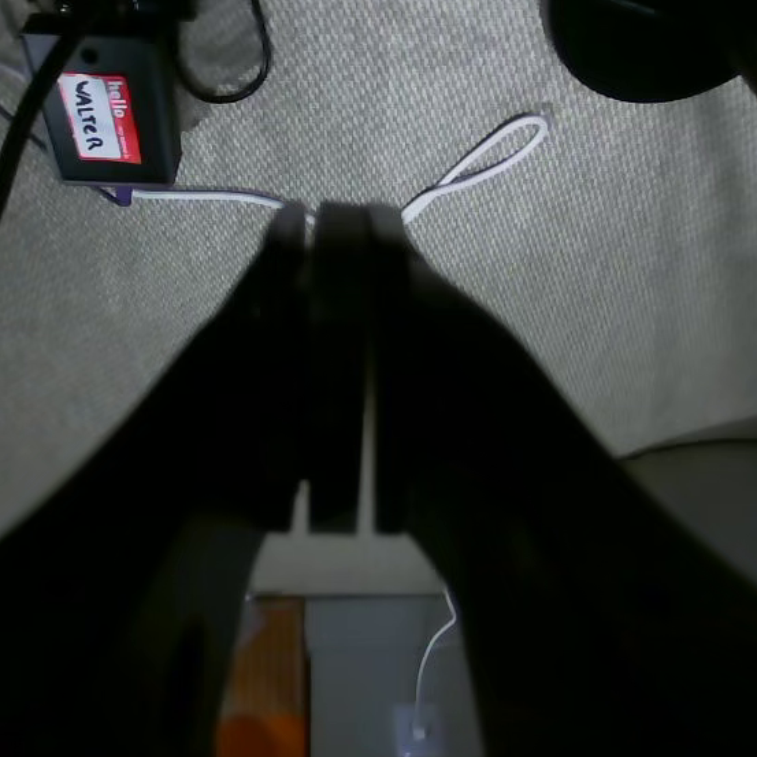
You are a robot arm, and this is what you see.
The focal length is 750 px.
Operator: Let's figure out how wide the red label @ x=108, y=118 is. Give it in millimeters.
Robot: Probably around 50 millimeters.
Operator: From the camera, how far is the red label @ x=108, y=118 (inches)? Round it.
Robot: Close to 22 inches.
